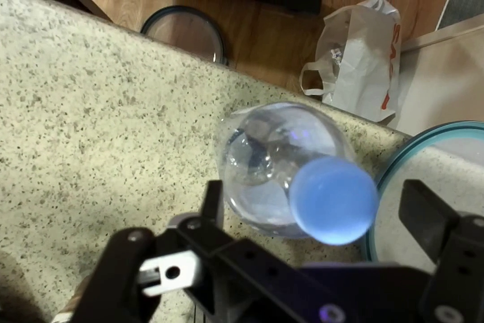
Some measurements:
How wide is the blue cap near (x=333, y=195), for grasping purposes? Around 3.4 centimeters
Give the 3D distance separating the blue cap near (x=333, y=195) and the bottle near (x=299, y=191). Around 1.3 centimeters
